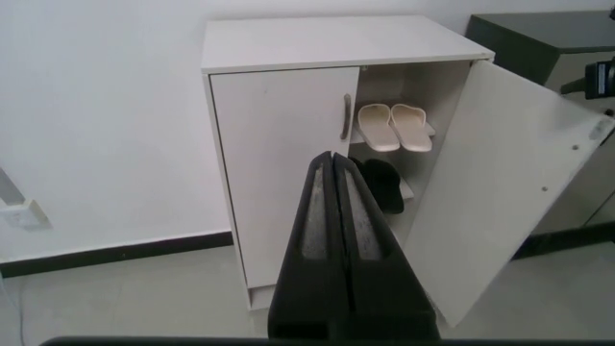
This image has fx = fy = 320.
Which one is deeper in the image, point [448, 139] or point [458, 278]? point [458, 278]
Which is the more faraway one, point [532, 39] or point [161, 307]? point [161, 307]
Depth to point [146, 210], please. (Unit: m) 0.929
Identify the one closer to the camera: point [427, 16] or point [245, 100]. point [245, 100]
